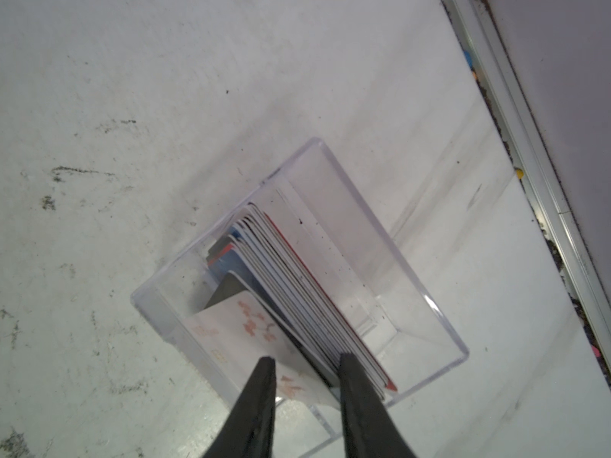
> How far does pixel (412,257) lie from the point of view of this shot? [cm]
16.7 cm
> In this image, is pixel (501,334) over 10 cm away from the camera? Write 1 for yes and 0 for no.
1
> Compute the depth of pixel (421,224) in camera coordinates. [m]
0.165 m
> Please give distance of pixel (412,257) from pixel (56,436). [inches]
9.5 in
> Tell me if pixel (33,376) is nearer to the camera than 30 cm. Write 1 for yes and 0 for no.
1
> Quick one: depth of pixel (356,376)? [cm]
8.2 cm
